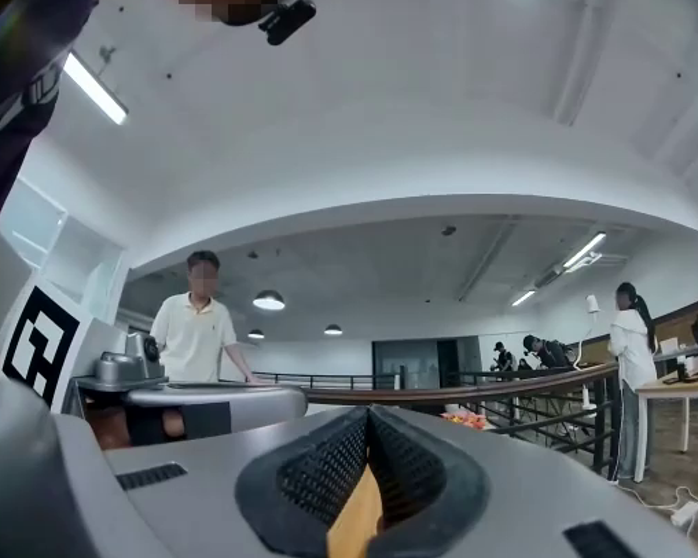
Prompt: which one closer to camera, pixel (187, 323) or pixel (259, 252)?
Response: pixel (187, 323)

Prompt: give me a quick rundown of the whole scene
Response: It's a wide fisheye view of a bright indoor space with white walls and ceiling, with dark gripper jaws in the foreground. One person stands on the left behind some grey equipment, another is by a table on the right, and more people are in the background. A curved railing runs across the middle, with lamps and strip lights overhead.

Prompt: how far apart the pale shirt at (198, 337) and pixel (499, 188)
Give it in feet.
Response: 7.6

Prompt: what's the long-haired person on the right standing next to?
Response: They're standing next to a light wood-topped table.

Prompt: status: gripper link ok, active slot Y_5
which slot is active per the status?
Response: The active slot is Y_5.

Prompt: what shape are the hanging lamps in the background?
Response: They're dome-shaped.

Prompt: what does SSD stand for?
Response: Solid-state drive

